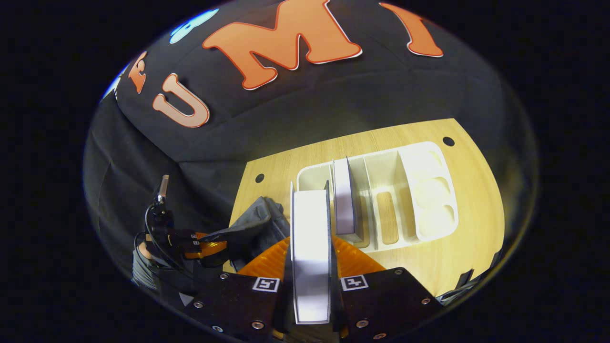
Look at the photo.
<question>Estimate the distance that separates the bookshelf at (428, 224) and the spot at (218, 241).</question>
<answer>approximately 47.5 cm</answer>
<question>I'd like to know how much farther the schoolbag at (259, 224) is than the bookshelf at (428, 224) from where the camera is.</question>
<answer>approximately 17.7 cm</answer>
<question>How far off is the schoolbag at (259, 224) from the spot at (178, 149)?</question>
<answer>approximately 80.8 cm</answer>
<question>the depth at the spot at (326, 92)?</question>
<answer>approximately 41.7 cm</answer>
